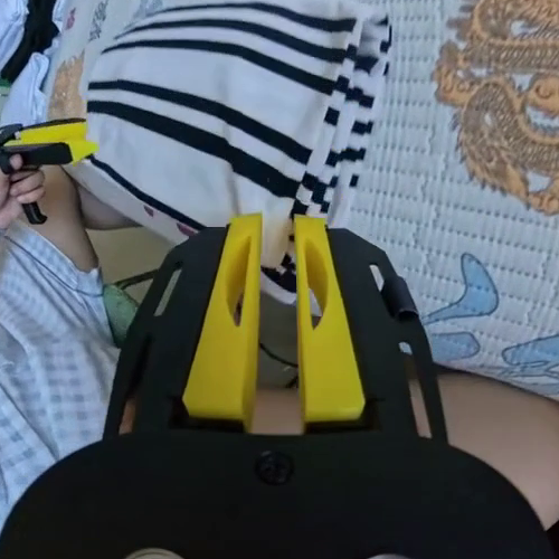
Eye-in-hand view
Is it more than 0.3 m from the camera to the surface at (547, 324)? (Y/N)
N.
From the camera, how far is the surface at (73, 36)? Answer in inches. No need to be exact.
~16 in.
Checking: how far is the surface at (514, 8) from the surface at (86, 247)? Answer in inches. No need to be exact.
~26 in.
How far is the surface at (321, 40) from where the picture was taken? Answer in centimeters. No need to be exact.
~15 cm.
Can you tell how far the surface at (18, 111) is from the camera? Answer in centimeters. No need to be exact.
~54 cm.
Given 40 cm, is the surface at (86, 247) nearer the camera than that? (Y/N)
N.
